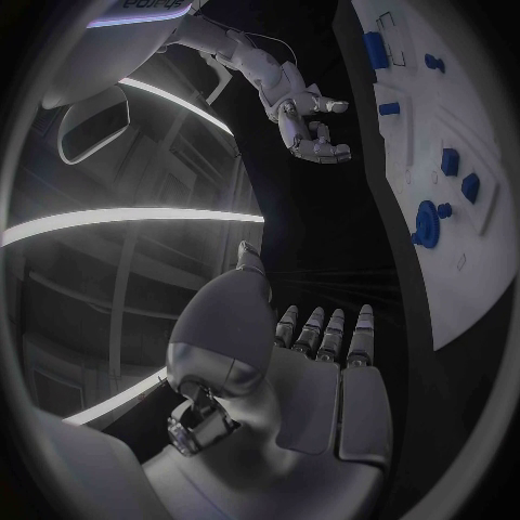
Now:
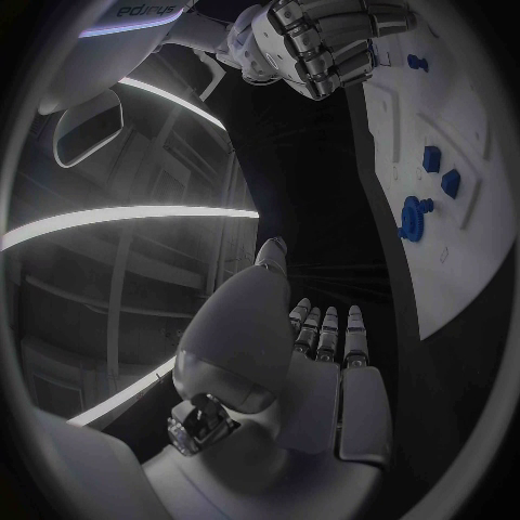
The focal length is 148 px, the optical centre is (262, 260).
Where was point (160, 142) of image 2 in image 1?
[167, 145]
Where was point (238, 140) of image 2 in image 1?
[245, 144]
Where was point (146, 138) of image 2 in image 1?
[153, 140]
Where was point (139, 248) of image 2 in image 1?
[143, 250]
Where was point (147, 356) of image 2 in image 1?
[150, 358]
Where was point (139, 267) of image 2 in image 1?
[143, 268]
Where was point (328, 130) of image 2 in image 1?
[335, 134]
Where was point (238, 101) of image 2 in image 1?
[245, 105]
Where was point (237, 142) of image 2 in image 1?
[243, 146]
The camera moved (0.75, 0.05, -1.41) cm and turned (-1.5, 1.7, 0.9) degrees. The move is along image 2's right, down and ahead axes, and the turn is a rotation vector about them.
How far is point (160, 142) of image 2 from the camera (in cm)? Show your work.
In image 1: (167, 145)
Lens distortion: too large to triangulate
Depth ≈ 170.0 cm
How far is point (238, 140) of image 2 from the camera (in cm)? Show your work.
In image 1: (245, 144)
Lens distortion: too large to triangulate
Depth ≈ 133.8 cm
